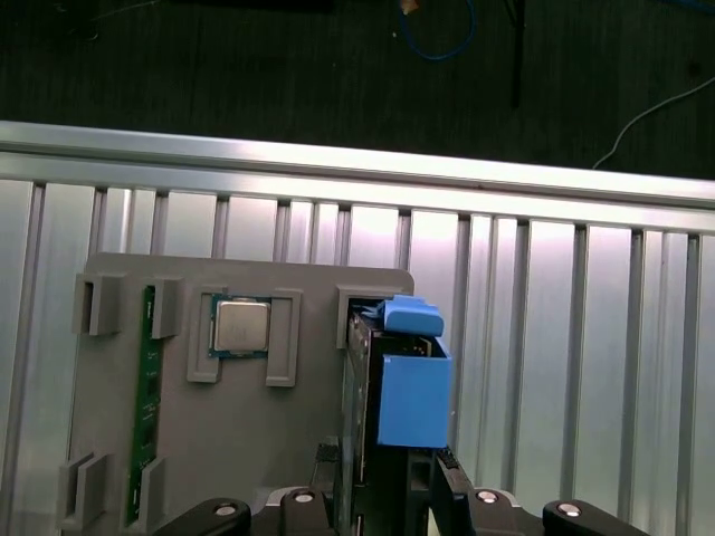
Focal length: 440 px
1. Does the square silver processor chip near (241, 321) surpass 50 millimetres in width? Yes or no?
No.
